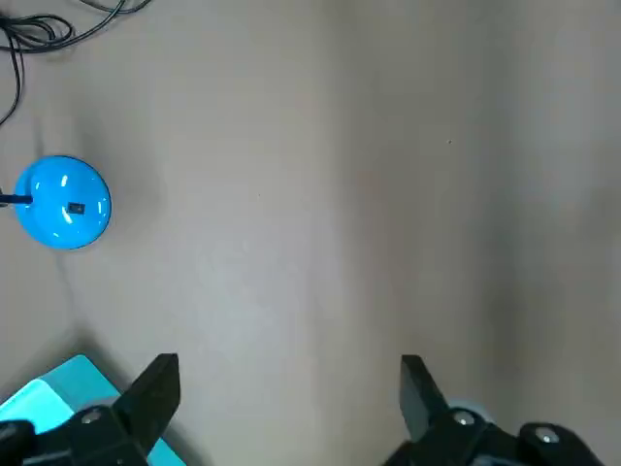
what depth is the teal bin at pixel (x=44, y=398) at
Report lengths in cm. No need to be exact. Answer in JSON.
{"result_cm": 55}
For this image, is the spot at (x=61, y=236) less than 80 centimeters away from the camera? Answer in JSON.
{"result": true}
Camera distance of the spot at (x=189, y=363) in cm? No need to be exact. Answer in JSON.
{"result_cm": 62}
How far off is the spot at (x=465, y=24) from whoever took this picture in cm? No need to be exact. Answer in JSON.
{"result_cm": 54}
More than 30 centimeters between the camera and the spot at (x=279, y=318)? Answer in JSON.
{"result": true}
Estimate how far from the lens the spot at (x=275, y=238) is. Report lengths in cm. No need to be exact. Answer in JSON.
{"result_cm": 59}
